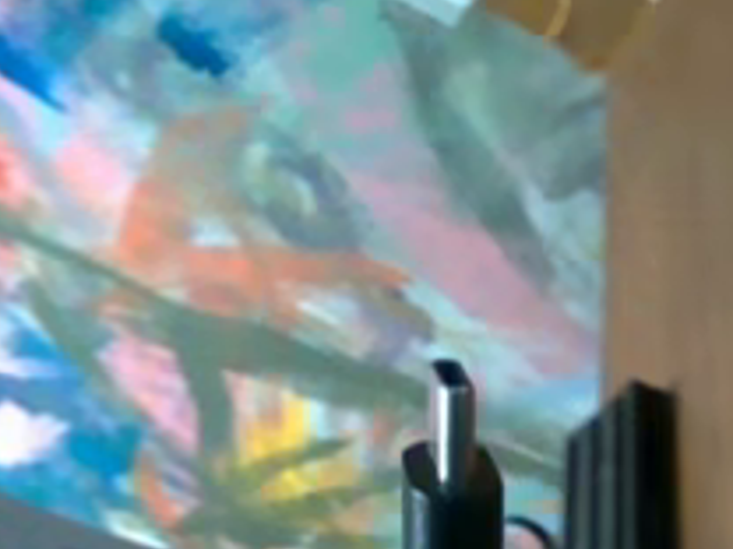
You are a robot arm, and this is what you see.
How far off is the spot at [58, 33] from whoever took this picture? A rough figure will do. 93 cm from the camera.
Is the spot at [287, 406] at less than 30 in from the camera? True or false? false
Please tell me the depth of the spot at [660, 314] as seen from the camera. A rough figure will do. Roughly 58 cm.
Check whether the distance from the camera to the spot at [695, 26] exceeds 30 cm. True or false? true
